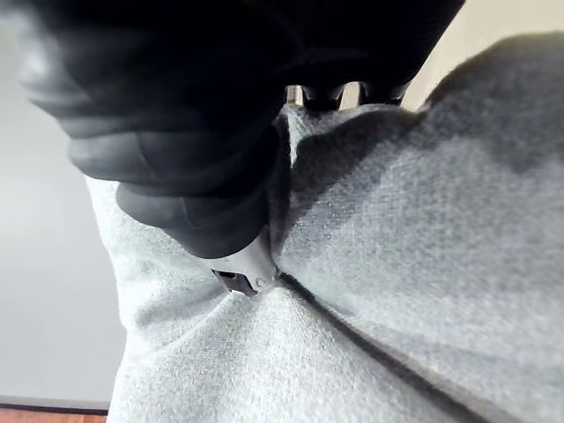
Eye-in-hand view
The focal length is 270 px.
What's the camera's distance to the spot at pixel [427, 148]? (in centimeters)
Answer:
6.0
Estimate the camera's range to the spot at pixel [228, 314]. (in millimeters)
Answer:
104
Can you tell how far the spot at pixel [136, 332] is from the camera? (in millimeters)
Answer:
118
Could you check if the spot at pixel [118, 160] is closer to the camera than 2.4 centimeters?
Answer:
nope
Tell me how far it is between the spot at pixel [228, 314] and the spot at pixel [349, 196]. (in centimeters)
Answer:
6.6
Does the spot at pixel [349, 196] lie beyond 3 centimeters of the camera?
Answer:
yep
